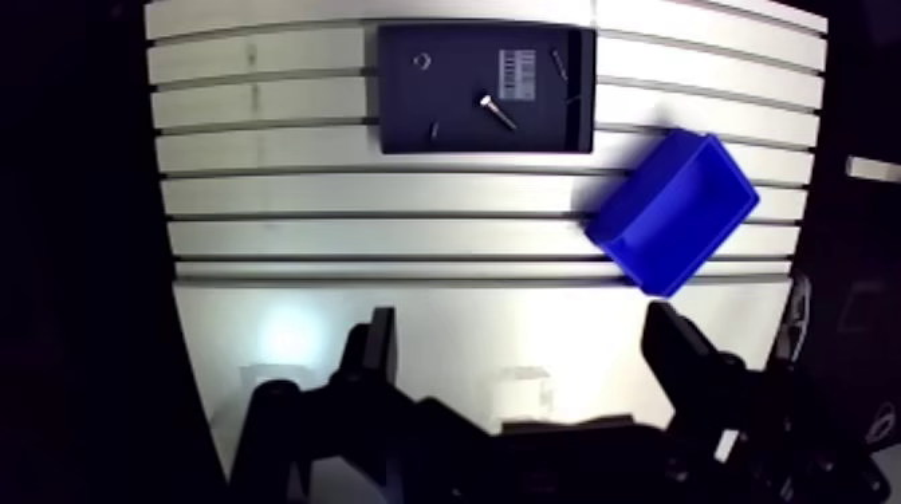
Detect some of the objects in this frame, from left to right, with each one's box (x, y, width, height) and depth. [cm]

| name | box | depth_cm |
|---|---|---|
| black tray | [378, 23, 219, 130] | 48.4 |
| blue plastic bin | [586, 130, 173, 166] | 53.6 |

